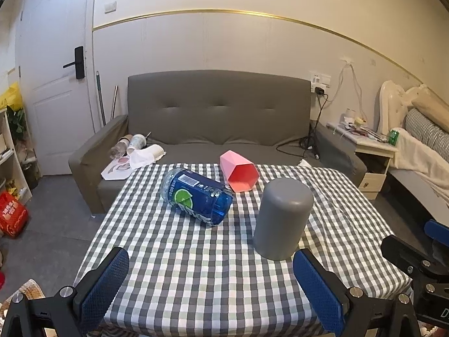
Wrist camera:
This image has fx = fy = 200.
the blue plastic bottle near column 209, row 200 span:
4.8 inches
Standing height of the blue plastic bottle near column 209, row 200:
2.6 inches
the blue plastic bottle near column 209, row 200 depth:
11.6 inches
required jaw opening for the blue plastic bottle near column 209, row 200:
2.5 inches
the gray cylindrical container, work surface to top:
4.0 inches
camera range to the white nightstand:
45.3 inches
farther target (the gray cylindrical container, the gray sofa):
the gray sofa
